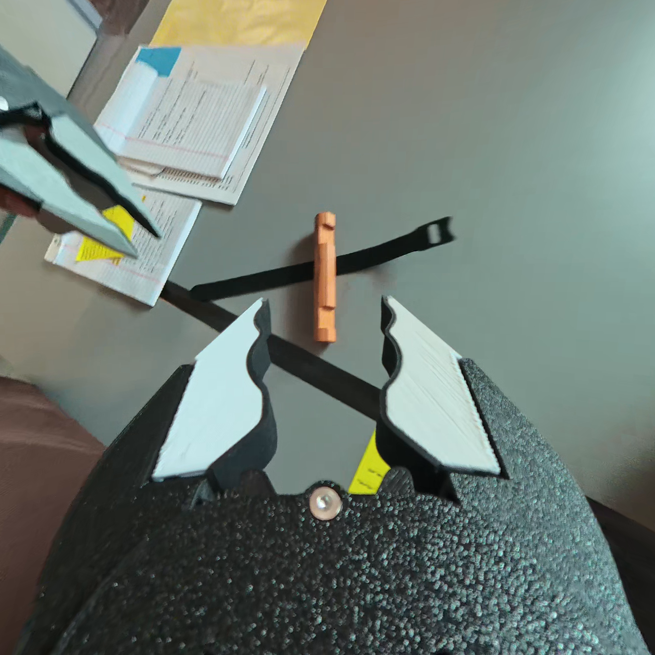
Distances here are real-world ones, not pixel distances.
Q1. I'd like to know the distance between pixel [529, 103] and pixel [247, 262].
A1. 296 millimetres

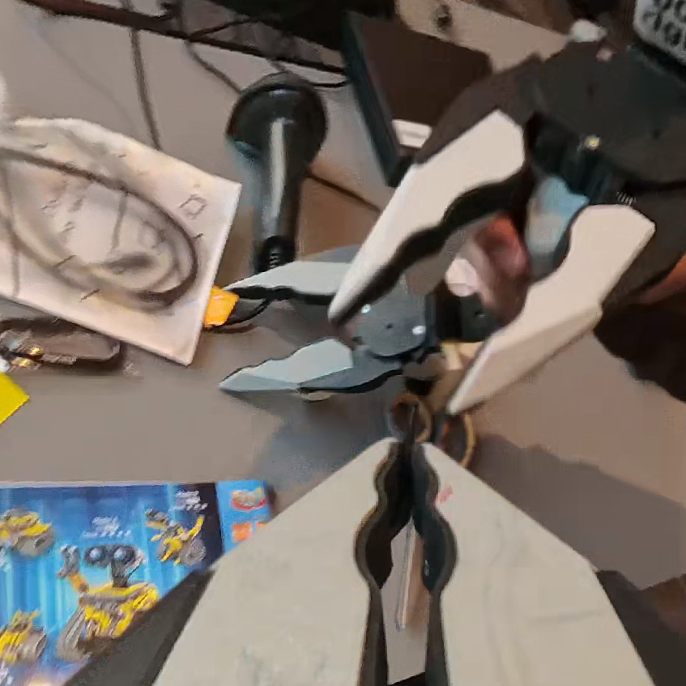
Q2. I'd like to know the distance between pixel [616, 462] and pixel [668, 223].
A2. 427 millimetres

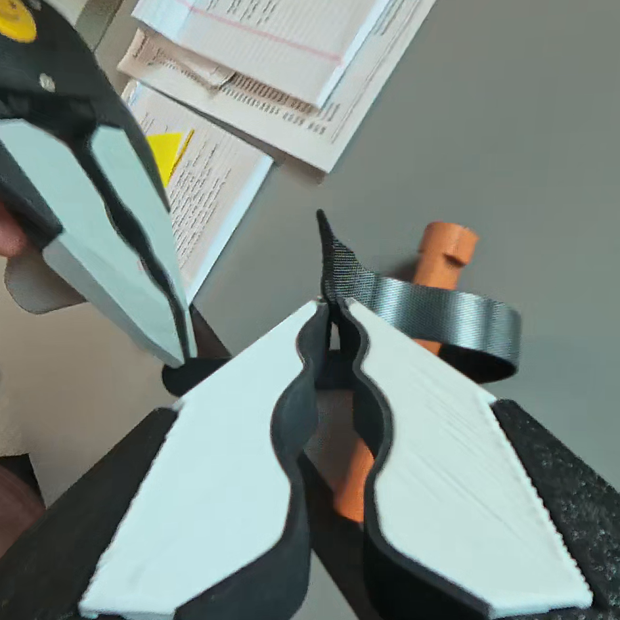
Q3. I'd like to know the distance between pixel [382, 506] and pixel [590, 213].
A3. 159 millimetres

